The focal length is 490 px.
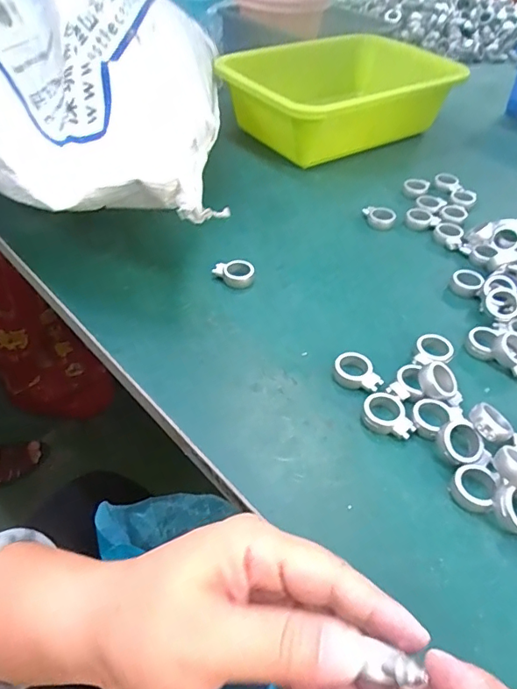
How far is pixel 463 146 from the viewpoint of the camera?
61.7 cm

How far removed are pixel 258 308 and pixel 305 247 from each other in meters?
0.10

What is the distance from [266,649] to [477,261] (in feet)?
1.25

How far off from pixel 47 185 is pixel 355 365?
1.003 ft

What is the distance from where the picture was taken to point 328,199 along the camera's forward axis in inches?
20.42

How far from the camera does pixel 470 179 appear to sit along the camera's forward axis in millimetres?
552

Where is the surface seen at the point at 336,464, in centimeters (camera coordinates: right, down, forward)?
(4.6, 7.1, 29.5)

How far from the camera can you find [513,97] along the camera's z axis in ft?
2.24

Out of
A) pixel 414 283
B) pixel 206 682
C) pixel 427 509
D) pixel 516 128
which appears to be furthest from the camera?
pixel 516 128

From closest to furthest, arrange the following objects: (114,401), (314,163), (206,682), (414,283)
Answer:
(206,682)
(414,283)
(314,163)
(114,401)

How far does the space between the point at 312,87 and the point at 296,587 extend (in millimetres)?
681

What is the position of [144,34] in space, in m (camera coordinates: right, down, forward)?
(-0.113, -0.306, 0.489)

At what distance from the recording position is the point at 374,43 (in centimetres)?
67.2

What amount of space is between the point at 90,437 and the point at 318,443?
96.8cm

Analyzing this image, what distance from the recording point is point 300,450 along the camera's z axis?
0.30 metres

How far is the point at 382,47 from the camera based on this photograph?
679 millimetres

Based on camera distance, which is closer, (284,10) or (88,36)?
(88,36)

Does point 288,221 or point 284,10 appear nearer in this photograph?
point 288,221

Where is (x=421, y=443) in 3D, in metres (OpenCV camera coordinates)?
(0.100, 0.061, 0.305)

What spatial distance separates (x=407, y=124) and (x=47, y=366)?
35.35 inches

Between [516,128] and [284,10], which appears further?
[284,10]

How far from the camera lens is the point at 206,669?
0.541ft

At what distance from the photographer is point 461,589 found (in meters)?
0.24
